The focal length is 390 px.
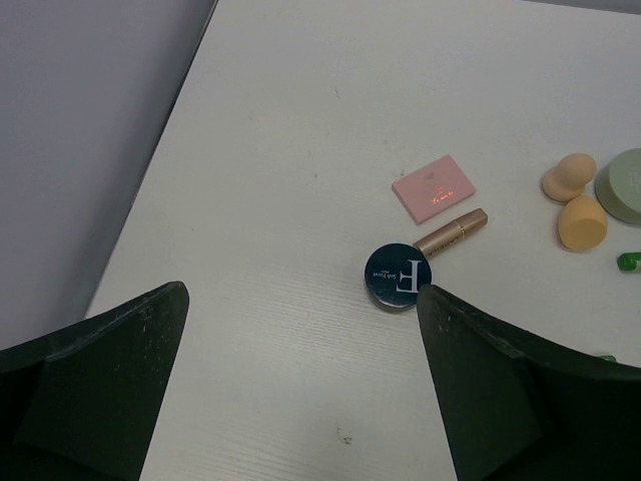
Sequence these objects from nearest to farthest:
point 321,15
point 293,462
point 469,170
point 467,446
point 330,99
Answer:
point 467,446 → point 293,462 → point 469,170 → point 330,99 → point 321,15

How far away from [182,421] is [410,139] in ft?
1.232

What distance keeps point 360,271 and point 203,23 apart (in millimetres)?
399

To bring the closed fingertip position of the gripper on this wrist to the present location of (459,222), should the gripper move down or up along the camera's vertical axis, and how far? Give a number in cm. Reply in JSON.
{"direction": "up", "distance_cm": 4.1}

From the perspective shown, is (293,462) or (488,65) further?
(488,65)

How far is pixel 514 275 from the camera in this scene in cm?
38.7

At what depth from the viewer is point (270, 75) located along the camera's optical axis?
486mm

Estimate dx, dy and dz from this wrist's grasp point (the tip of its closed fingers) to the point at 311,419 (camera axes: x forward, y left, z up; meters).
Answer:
(0.207, -0.001, -0.141)

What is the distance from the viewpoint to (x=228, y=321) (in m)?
0.390

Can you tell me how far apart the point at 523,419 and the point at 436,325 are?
0.177 ft

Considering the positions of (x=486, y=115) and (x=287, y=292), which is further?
(x=486, y=115)

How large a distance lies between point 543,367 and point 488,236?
358 millimetres

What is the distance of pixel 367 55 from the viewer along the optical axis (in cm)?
48.6

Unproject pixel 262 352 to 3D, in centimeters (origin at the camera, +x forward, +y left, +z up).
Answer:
(37.9, 5.2, -10.2)

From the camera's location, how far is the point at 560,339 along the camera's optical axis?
1.197ft

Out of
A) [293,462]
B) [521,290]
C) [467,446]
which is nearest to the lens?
[467,446]

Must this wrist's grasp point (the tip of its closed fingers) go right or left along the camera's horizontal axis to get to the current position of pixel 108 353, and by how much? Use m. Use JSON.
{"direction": "left", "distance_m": 0.045}

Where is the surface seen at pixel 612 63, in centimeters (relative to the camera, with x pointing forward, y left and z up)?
(46.0, -35.2, 21.8)

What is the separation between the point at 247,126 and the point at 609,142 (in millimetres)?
408

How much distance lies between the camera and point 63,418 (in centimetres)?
7.8

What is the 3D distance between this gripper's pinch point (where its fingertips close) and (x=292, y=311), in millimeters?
245

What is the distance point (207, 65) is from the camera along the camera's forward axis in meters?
0.498

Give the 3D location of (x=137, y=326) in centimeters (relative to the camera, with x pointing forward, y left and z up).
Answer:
(10.9, 5.0, -2.2)

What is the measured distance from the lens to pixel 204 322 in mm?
392

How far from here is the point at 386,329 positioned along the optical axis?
37.8 centimetres

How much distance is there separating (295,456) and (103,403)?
0.298 m
